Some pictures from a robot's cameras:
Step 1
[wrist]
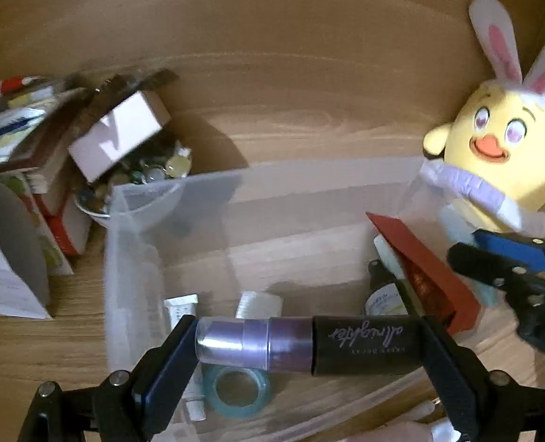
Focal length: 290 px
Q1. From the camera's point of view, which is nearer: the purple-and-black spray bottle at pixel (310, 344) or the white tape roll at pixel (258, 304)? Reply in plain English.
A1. Looking at the purple-and-black spray bottle at pixel (310, 344) and the white tape roll at pixel (258, 304), the camera sits closer to the purple-and-black spray bottle.

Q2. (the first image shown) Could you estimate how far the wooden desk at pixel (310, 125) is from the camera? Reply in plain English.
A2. From where the picture was taken, the wooden desk at pixel (310, 125) is about 29.2 centimeters away.

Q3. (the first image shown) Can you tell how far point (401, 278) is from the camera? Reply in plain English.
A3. Point (401, 278) lies at roughly 19.9 centimeters from the camera.

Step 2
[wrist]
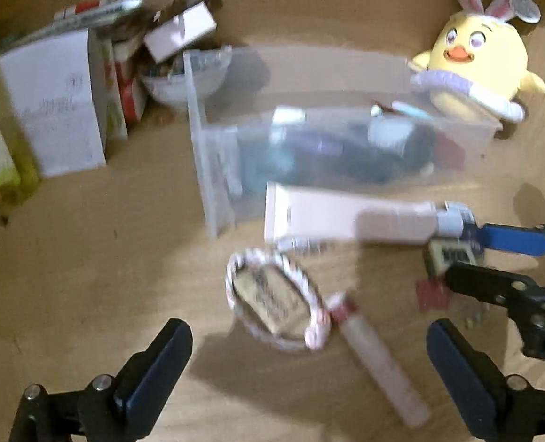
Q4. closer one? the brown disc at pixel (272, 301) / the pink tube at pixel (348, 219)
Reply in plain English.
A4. Depth-wise, of the brown disc at pixel (272, 301) and the pink tube at pixel (348, 219), the nearer is the brown disc.

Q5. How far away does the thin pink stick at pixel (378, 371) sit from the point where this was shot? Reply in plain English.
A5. Along the camera's viewing axis, the thin pink stick at pixel (378, 371) is 12.0 centimeters out.

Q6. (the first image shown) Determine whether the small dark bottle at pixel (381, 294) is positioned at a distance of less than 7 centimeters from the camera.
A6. Nope.

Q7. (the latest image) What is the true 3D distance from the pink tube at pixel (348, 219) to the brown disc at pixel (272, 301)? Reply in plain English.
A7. From the pink tube at pixel (348, 219) to the brown disc at pixel (272, 301) it is 6.9 centimeters.

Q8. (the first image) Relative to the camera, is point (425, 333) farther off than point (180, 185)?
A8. Nope.

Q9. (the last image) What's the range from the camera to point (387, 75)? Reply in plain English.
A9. The distance between the lens and point (387, 75) is 29.7 centimeters.

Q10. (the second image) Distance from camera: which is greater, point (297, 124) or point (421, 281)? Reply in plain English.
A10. Of the pair point (297, 124) and point (421, 281), the one farther out is point (421, 281).

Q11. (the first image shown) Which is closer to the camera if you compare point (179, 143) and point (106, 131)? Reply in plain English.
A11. Of point (106, 131) and point (179, 143), the one nearer the lens is point (106, 131).

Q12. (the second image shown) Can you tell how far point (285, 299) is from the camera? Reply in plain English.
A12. The estimated depth of point (285, 299) from the camera is 14.8 centimeters.

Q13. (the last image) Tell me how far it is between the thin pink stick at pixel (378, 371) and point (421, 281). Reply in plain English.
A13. The vector from the thin pink stick at pixel (378, 371) to point (421, 281) has a length of 7.3 centimeters.

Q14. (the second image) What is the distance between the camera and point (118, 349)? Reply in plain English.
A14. From where the picture was taken, point (118, 349) is about 13.4 centimeters away.

